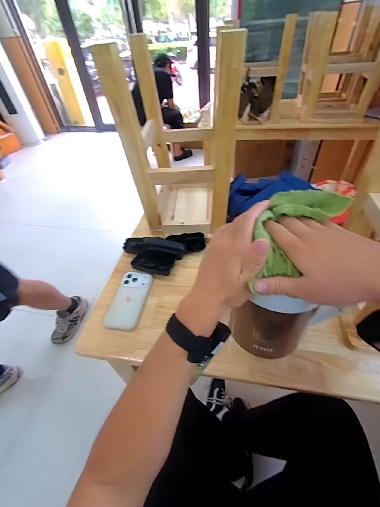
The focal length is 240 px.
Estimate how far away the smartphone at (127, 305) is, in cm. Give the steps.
Edges: (139, 272), (118, 330)
Real span parallel to the image plane ≈ 14.6 cm
Span in pixels = √((139 - 118)² + (330 - 272)²) = 62 px
Depth = focal length · real span / span in pixels = 240 · 14.6 / 62 = 56.5 cm
